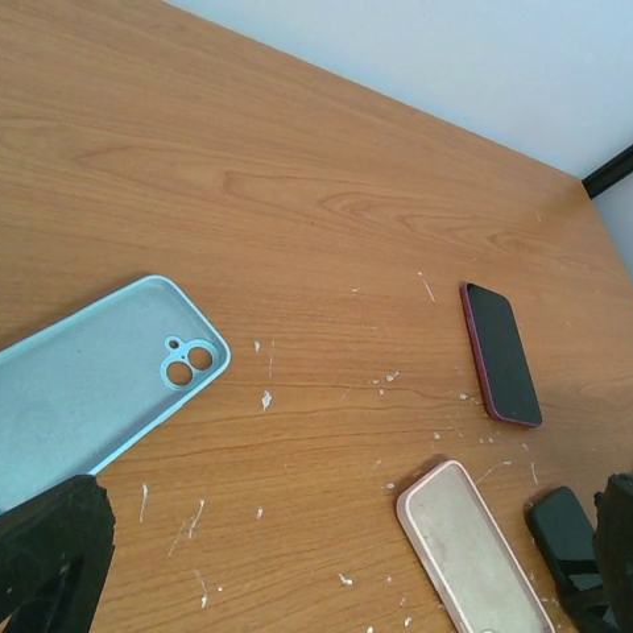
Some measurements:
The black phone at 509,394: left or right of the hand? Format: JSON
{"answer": "right"}
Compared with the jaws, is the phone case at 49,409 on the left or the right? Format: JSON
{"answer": "left"}
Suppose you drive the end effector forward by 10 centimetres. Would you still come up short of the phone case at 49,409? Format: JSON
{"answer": true}
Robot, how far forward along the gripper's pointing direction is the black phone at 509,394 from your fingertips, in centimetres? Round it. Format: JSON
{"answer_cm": 33}
